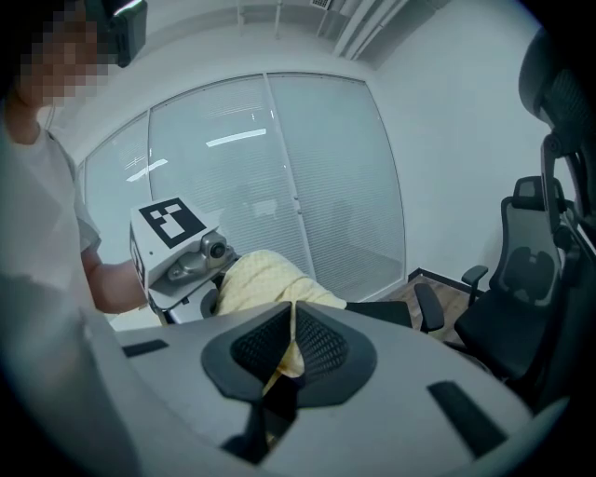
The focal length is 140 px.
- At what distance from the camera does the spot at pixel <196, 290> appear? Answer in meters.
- ~0.110 meters
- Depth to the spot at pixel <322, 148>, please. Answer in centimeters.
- ~100.9 centimeters
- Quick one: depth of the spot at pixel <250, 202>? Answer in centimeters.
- ~96.3 centimeters
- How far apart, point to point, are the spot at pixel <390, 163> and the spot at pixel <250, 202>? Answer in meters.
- ~1.352 meters
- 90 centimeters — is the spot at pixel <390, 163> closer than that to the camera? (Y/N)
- N
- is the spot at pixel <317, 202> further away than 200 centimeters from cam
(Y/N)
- N
